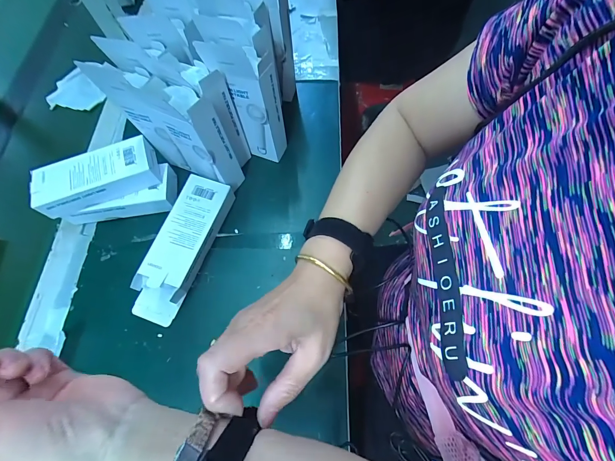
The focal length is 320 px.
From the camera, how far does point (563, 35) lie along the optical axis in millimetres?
188

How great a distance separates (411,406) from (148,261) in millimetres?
372

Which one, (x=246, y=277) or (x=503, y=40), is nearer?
(x=503, y=40)

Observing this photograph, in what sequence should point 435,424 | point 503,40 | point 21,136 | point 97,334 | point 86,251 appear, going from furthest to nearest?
point 21,136 > point 86,251 > point 97,334 > point 435,424 > point 503,40

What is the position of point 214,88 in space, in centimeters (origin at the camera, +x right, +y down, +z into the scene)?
(-11.1, -17.1, 37.9)

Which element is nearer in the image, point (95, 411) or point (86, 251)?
point (95, 411)

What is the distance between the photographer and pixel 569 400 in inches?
5.49

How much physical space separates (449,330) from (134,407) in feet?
0.674

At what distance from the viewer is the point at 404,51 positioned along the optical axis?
91.4 centimetres

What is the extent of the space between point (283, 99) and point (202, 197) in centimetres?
24.4

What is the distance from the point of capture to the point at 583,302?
146 mm

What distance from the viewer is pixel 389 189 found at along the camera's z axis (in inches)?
13.04

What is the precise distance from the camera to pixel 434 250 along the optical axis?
0.755 ft

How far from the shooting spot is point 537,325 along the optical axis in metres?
0.161

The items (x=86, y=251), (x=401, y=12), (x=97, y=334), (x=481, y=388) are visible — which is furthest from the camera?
(x=401, y=12)

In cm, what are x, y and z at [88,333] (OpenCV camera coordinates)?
(-29.7, 14.0, 42.7)

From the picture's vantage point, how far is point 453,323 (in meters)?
0.203

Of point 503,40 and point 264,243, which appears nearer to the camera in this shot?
point 503,40

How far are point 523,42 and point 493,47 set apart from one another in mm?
30

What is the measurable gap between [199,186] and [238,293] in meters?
0.168

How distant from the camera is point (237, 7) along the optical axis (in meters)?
0.384

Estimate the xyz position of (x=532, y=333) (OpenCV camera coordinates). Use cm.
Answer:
(11.5, 5.3, 16.2)

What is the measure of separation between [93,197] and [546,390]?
528 mm
